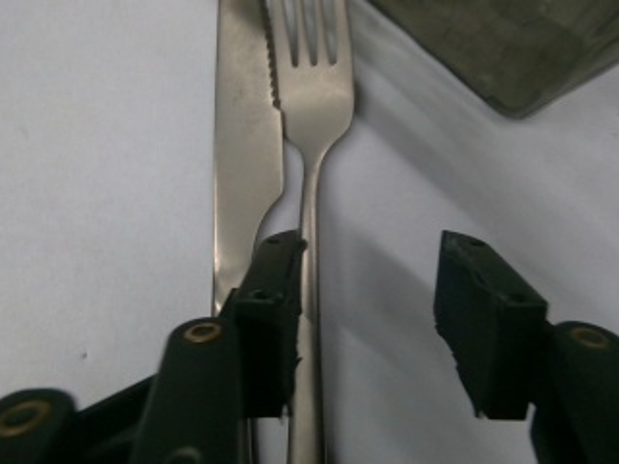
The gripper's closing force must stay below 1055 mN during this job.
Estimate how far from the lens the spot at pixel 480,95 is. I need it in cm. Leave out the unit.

12.7

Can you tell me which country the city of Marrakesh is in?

Marrakesh is in Morocco.

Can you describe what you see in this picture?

A knife and a fork lie side by side on a flat surface between my gripper's fingers, with the corner of a dark object at the top right.

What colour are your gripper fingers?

Black

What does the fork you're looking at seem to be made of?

Metal

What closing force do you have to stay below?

1055 mN

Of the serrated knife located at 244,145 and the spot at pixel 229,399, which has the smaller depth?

spot at pixel 229,399

